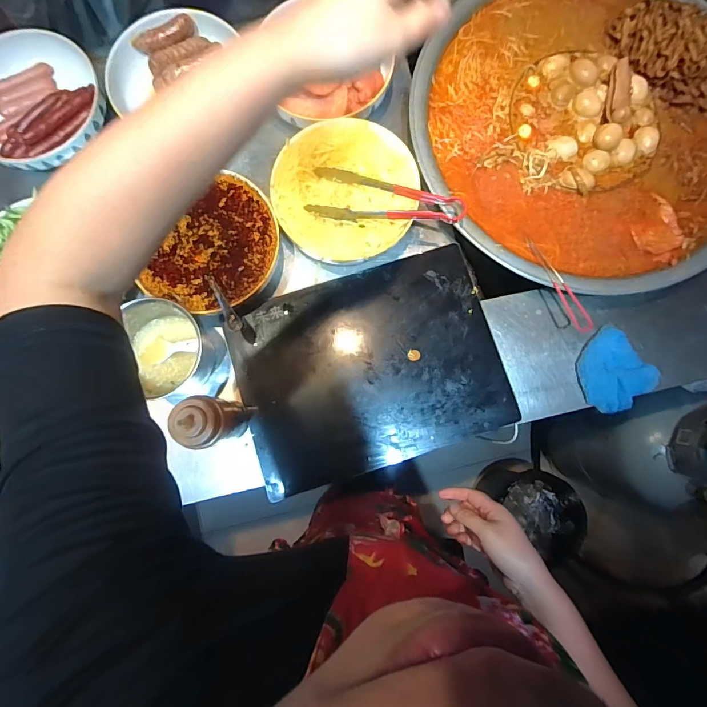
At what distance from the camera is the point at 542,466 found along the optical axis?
4.524 feet

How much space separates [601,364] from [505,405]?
16.8 centimetres

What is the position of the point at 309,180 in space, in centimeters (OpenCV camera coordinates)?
(-6.9, -27.0, 63.2)

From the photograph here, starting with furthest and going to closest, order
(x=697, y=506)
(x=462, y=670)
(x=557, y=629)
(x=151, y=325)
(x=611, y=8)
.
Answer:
(x=697, y=506) > (x=611, y=8) > (x=151, y=325) > (x=557, y=629) > (x=462, y=670)

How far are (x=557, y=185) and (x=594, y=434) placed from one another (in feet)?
2.275

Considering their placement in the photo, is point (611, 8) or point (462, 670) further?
point (611, 8)

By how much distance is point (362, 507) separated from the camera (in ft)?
2.304

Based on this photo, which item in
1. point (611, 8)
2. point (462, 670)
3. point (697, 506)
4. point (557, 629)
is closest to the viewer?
point (462, 670)

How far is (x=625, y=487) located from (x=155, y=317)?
3.715 ft

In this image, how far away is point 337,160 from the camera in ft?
2.075

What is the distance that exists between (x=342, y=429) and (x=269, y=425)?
0.112m

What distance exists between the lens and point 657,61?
65.0 centimetres

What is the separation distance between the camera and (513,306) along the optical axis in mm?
668

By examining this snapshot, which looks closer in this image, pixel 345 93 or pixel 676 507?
pixel 345 93

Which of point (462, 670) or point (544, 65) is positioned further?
point (544, 65)

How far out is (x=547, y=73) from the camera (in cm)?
67.9

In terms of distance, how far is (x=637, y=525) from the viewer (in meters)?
1.294

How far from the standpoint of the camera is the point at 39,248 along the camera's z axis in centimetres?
24.3

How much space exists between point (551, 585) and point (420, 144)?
63.1 cm

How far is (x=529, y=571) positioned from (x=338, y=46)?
50.1 cm

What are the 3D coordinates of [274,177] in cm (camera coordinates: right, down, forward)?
(-12.0, -27.0, 62.1)

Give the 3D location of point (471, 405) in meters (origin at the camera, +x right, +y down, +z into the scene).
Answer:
(0.181, 0.079, 0.619)

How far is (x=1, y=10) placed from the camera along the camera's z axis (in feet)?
3.463
